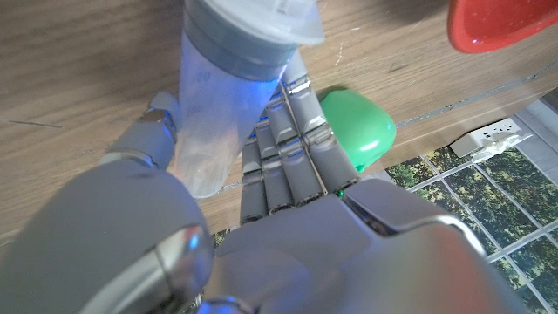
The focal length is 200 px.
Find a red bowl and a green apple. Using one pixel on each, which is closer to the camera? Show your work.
Red bowl: at (500, 21), depth ~ 11.6 cm
Green apple: at (359, 129), depth ~ 15.8 cm
Compare the depths: 11.6 < 15.8
Closer to the camera: red bowl
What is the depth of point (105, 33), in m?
0.09
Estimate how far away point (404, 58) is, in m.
0.18
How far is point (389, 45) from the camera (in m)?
0.16
